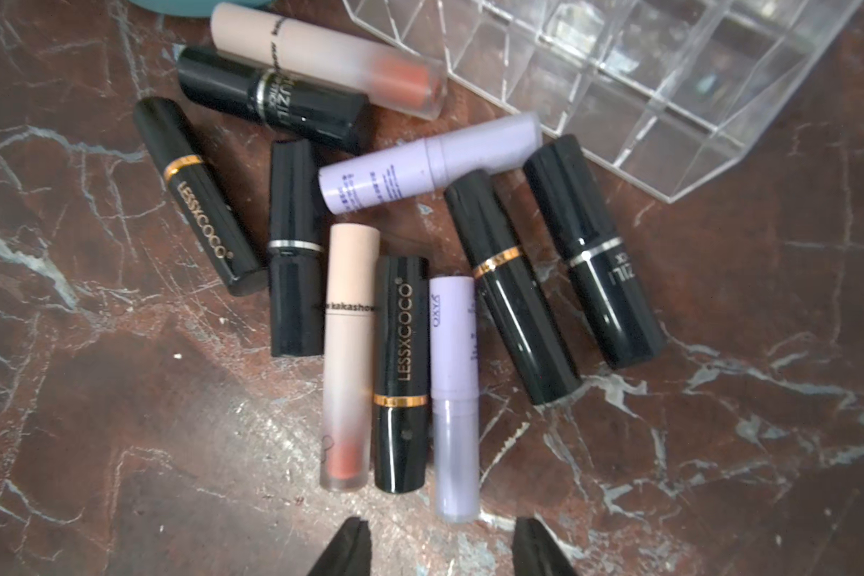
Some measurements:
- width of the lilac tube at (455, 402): 1.7 centimeters
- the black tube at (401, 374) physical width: 2.0 centimeters
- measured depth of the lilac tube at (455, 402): 12.9 centimeters
